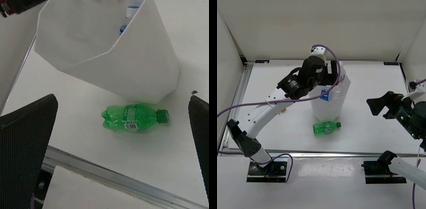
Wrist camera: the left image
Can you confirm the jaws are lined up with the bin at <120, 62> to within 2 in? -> no
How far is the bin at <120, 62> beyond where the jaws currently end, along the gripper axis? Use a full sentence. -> For the fingertips to be even with the bin at <120, 62>, the arm must advance 5.5 in.
